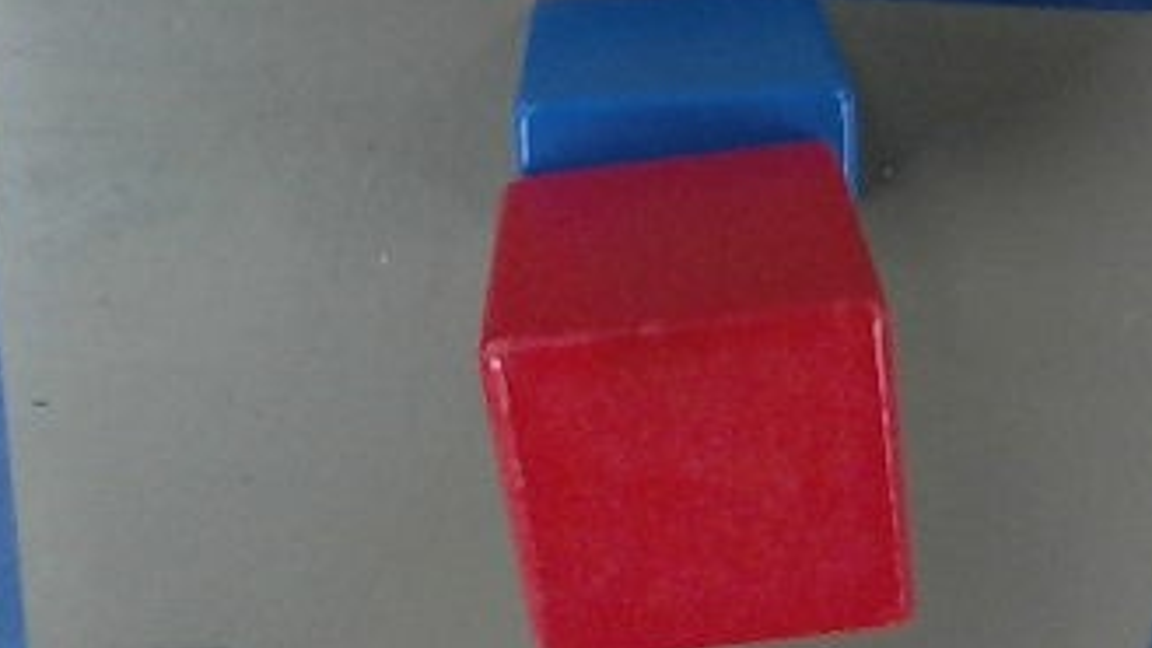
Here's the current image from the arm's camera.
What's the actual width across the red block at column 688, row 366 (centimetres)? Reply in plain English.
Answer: My estimate is 4.8cm.
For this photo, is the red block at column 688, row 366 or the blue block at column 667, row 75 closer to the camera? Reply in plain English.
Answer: The red block is closer.
